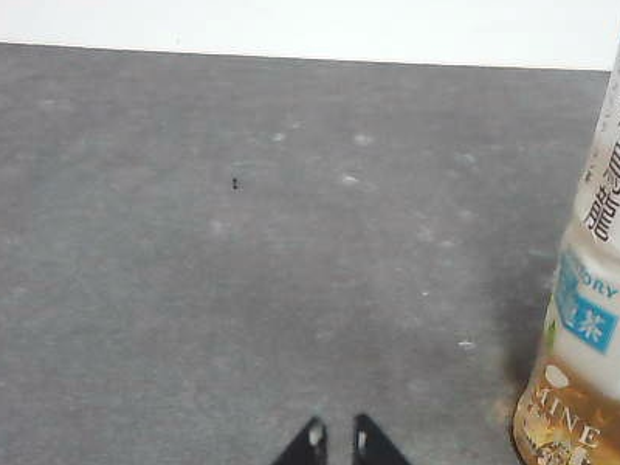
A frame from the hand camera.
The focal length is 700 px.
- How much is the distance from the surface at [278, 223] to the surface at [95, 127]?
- about 19.6 centimetres
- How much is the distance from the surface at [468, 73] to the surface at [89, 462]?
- about 55.7 centimetres
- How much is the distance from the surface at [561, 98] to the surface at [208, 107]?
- about 32.3 centimetres
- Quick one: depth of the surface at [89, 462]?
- about 26.6 centimetres
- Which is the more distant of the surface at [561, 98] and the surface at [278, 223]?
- the surface at [561, 98]
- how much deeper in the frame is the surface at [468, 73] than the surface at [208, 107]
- about 11.6 centimetres
